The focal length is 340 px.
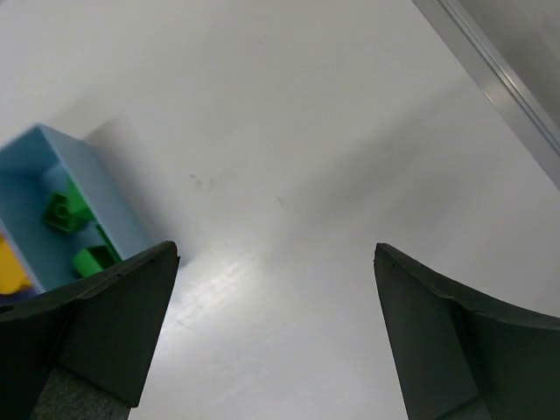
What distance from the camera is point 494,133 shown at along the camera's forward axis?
34.4cm

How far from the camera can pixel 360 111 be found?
35.0 centimetres

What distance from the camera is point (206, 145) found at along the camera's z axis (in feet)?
1.160

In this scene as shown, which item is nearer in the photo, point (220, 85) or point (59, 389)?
point (59, 389)

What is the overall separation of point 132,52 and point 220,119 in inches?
4.75

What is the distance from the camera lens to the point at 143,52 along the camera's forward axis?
36.2 centimetres

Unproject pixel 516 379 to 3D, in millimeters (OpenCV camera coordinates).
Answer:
(39, 29, 58)

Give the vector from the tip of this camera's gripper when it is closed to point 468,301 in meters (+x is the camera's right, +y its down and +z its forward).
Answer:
(0.050, 0.004, -0.065)

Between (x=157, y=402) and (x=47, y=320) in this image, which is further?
(x=157, y=402)

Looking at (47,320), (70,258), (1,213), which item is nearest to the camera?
(47,320)

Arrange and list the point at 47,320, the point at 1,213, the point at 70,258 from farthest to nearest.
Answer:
the point at 70,258 > the point at 1,213 > the point at 47,320

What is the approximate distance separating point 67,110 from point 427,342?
406mm

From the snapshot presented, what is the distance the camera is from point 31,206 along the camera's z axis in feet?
1.034

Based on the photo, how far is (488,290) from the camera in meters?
0.335

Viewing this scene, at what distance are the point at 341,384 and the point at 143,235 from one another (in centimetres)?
24.5

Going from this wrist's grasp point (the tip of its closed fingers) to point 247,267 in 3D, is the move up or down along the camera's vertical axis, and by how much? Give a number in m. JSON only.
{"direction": "down", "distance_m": 0.041}

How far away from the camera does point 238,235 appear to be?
0.347m

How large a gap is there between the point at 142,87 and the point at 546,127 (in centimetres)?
42.0

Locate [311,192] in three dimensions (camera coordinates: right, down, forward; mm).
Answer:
(24, -16, 347)

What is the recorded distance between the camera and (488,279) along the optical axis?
33.5 centimetres

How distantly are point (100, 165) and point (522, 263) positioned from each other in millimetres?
434

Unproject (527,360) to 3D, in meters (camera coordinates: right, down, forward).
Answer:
(0.038, 0.024, 0.054)

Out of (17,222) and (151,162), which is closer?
(17,222)

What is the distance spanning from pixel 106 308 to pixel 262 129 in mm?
281

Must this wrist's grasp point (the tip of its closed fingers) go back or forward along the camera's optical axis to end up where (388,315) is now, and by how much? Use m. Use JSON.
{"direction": "back", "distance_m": 0.019}

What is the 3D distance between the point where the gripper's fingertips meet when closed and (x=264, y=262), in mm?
199

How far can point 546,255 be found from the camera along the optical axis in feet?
1.097
